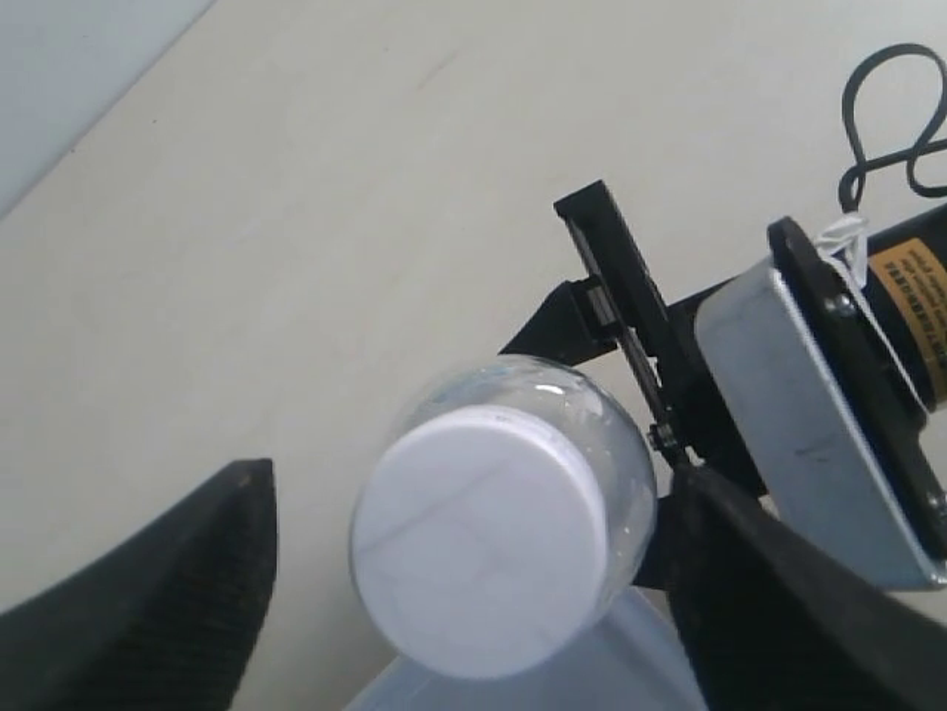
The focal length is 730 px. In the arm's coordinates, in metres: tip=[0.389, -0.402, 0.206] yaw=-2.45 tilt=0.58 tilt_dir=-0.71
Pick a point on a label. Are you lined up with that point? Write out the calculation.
Label: at (912, 274)
Where the gripper would land: (527, 494)
Gap right in the picture ≈ 0.104 m
Gap up in the picture ≈ 0.057 m
Picture right, in the arm's axes = (cos(yaw), sin(yaw)) = (cos(-2.45), sin(-2.45)) = (-0.770, -0.638)
Picture up, in the arm's axes = (-sin(yaw), cos(yaw)) = (0.638, -0.770)
Move = gap right × picture right + gap up × picture up = 0.104 × (-0.770, -0.638) + 0.057 × (0.638, -0.770) = (-0.044, -0.110) m
Target = tip + move = (0.389, -0.402) + (-0.044, -0.110) = (0.345, -0.512) m
Length of the move = √((-0.044)² + (-0.110)²) = 0.118 m
Lined up (within 0.02 m)? 0.118 ≥ 0.02, so no
